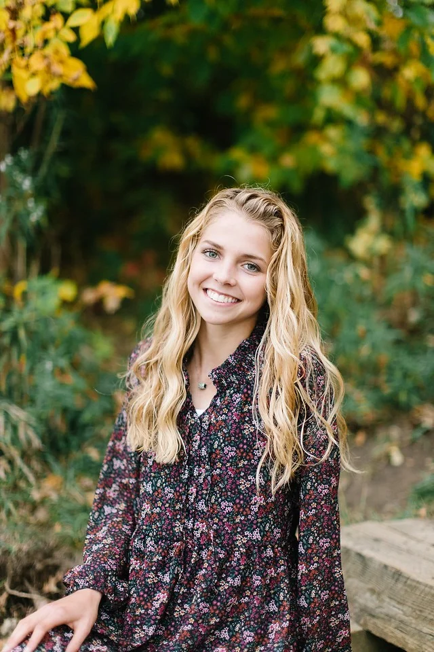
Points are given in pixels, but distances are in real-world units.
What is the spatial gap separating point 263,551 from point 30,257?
297cm

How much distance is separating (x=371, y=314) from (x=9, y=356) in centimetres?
231

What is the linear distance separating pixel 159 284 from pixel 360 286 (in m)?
2.00

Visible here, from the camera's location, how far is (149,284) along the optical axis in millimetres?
5965

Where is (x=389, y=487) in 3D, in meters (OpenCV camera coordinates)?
(0.90, 0.84, 3.42)

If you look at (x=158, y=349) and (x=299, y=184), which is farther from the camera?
(x=299, y=184)

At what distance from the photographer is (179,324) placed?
201 cm

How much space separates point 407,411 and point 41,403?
216cm

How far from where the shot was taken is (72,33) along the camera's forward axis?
230cm

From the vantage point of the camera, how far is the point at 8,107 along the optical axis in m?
2.98

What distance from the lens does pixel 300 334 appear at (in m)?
1.92

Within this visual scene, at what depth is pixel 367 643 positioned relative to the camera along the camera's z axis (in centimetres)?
225

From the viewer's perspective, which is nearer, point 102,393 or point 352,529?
point 352,529

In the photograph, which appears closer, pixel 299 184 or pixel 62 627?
pixel 62 627

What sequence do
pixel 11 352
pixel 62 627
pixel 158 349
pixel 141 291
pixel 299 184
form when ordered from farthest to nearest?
pixel 141 291
pixel 299 184
pixel 11 352
pixel 158 349
pixel 62 627

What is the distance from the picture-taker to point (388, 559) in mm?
2158

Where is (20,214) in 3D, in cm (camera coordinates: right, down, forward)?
(-99, -56, 328)

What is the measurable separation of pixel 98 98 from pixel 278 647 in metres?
4.63

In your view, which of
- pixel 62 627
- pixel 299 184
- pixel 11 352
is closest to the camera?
pixel 62 627

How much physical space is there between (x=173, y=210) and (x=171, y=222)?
111 millimetres

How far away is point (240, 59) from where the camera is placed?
183 inches

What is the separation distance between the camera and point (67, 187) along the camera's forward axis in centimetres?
593

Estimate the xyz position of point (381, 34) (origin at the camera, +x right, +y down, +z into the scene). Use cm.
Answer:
(80, -142, 318)
